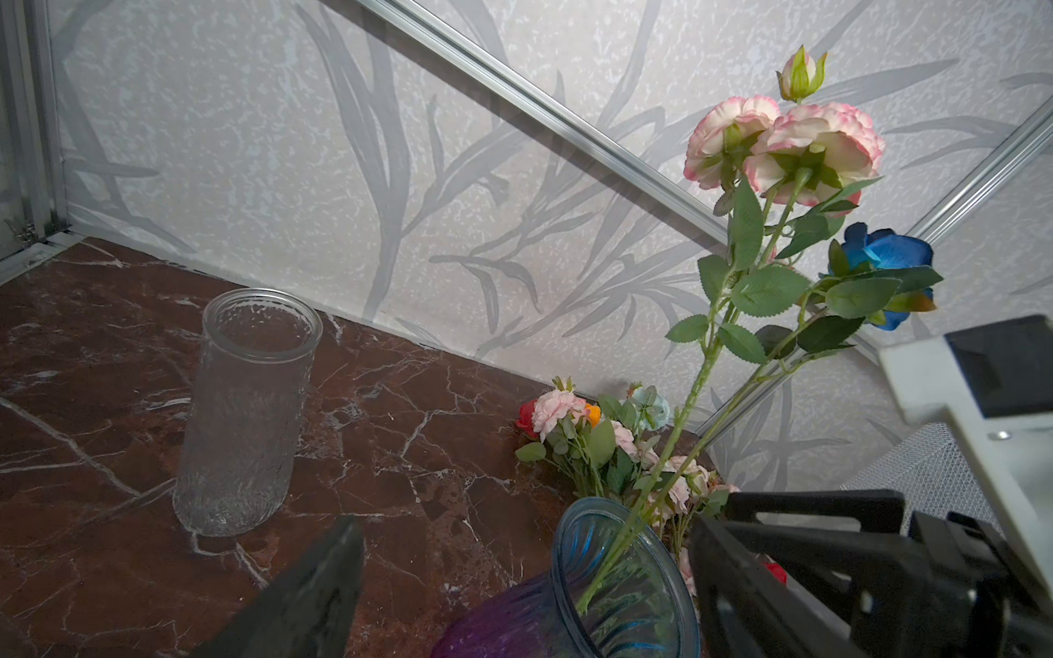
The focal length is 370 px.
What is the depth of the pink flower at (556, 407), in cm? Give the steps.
True size ≈ 7.1 cm
Opposite edges: (533, 425), (573, 395)
Apparent size = √((573 - 533)² + (425 - 395)²) = 50 px
Distance = focal length · true size / apparent size = 370 · 7.1 / 50 = 52.5 cm
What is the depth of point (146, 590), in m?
0.273
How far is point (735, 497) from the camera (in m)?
0.215
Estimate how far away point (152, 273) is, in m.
0.465
